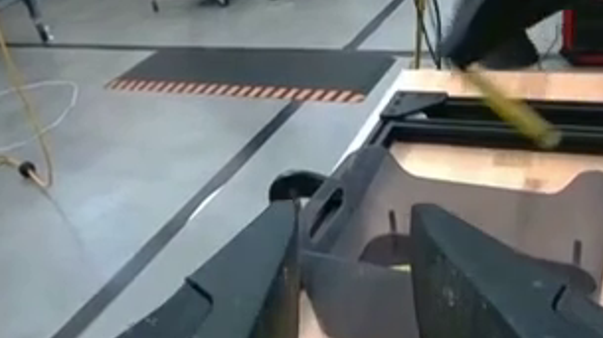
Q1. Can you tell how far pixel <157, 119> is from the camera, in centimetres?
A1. 287.3 centimetres.

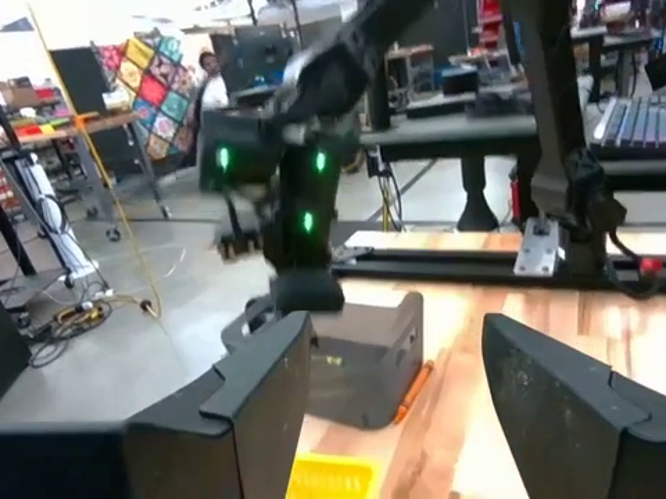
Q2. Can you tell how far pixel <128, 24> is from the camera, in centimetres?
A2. 496.7 centimetres.

